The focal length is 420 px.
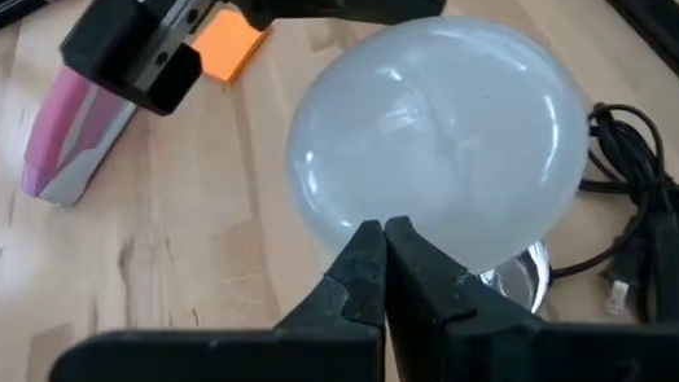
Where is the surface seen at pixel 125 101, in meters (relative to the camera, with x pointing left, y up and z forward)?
(0.217, 0.091, 0.423)

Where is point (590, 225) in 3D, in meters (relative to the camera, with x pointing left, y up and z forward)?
(-0.153, -0.021, 0.254)

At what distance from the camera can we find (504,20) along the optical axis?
0.330 m

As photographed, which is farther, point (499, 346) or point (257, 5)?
point (257, 5)

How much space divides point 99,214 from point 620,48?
45.1cm

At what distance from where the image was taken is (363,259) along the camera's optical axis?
0.082 m

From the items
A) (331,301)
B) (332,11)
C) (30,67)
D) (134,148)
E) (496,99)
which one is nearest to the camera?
(331,301)

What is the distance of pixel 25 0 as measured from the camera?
1.938ft

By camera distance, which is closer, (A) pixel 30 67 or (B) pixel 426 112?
(B) pixel 426 112

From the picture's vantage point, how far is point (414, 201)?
0.127m

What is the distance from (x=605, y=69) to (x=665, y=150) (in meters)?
0.070

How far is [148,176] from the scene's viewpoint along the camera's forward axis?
15.43 inches

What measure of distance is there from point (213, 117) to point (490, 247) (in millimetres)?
329

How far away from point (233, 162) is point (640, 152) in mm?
295

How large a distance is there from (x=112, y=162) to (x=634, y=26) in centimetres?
46.0

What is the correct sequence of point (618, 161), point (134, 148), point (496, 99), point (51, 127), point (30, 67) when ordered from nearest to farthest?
point (496, 99)
point (618, 161)
point (51, 127)
point (134, 148)
point (30, 67)

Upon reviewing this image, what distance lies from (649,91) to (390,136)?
0.238 metres

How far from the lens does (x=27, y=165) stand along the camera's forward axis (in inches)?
14.83

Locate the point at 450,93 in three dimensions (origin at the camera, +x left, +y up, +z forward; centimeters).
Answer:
(-3.5, 3.1, 13.1)

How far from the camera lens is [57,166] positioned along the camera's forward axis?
382mm

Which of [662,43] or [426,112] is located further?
[662,43]

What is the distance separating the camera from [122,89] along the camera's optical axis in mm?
150

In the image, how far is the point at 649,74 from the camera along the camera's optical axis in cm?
27.6
